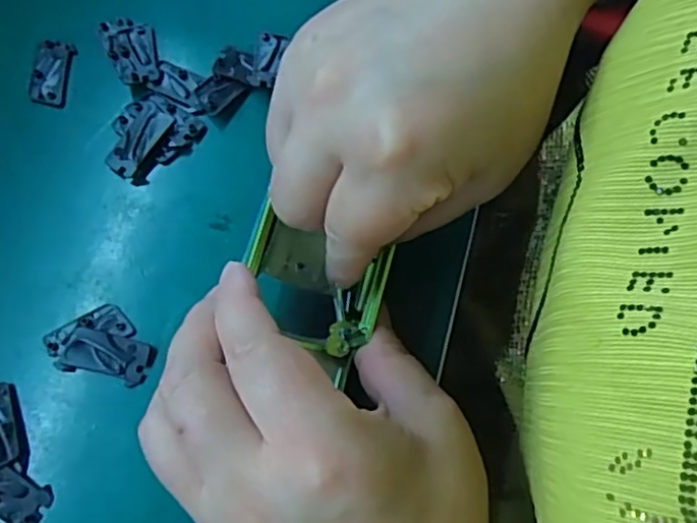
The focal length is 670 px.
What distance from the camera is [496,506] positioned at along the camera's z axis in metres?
0.32

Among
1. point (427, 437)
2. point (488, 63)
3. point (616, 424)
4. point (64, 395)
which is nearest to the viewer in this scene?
point (616, 424)

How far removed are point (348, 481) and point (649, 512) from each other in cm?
7.7

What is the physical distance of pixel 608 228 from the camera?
0.19m

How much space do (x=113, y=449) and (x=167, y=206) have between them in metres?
0.11

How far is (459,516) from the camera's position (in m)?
0.21

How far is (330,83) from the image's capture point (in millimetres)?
196

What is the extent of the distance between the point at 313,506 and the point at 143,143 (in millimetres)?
186

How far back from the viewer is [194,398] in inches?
7.90

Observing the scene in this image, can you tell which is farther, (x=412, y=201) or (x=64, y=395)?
(x=64, y=395)

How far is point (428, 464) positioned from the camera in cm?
21.1

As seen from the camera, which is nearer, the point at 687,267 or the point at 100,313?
the point at 687,267

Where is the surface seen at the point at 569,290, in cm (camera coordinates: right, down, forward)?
(6.5, 0.9, 19.6)

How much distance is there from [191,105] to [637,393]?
0.758ft

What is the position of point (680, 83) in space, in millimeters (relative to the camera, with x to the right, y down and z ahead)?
(91, -49, 183)

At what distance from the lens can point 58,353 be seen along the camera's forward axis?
0.910 feet

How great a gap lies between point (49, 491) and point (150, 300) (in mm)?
85

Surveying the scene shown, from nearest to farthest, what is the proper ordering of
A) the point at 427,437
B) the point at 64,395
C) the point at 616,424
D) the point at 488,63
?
the point at 616,424 < the point at 488,63 < the point at 427,437 < the point at 64,395

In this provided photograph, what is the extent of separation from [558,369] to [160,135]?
0.659 feet

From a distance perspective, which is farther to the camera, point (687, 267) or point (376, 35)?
point (376, 35)

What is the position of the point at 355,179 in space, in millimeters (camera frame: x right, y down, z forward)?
(2, -25, 201)

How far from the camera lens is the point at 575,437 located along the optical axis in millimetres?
180

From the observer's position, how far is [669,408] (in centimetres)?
15.6
